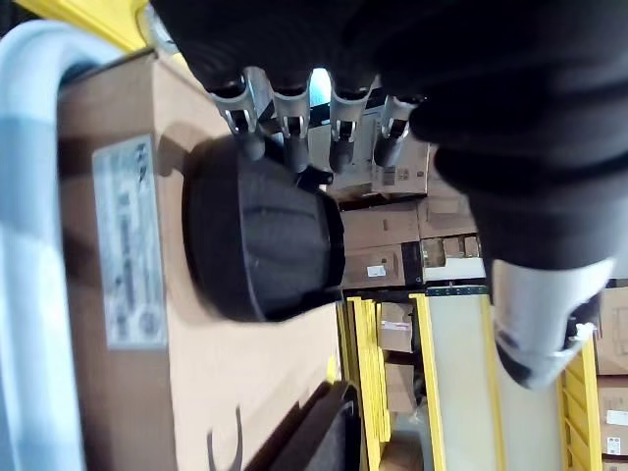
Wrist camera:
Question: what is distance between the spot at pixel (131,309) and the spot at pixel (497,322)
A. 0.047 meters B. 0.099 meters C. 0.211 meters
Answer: C

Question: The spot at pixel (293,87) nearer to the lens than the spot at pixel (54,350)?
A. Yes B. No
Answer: A

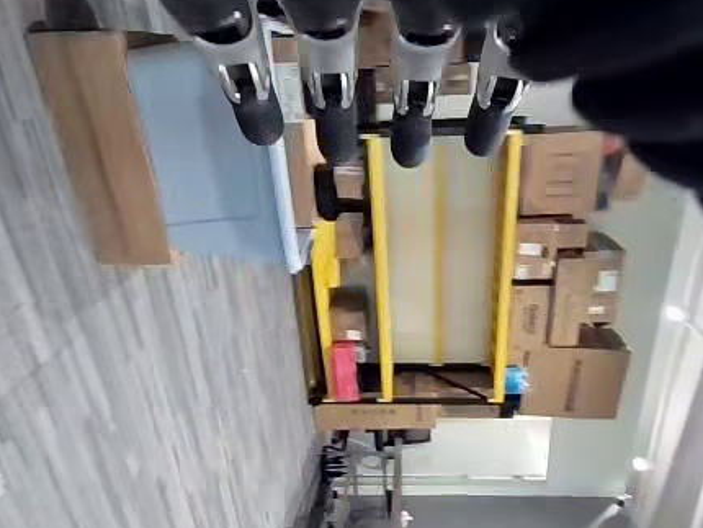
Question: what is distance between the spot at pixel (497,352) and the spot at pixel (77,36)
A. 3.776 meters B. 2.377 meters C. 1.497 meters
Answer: B

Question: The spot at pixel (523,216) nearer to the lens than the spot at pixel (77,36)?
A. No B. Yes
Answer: A

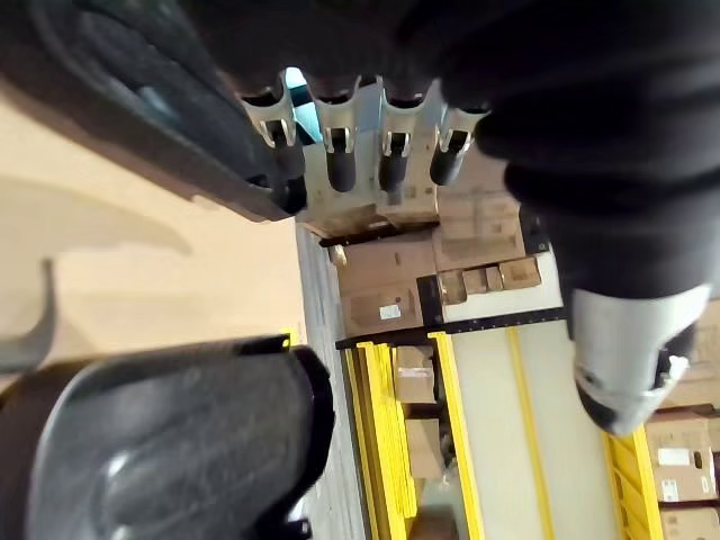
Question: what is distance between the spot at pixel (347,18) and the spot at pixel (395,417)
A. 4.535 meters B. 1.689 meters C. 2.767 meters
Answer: B

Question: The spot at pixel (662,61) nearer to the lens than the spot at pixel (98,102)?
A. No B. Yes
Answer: B

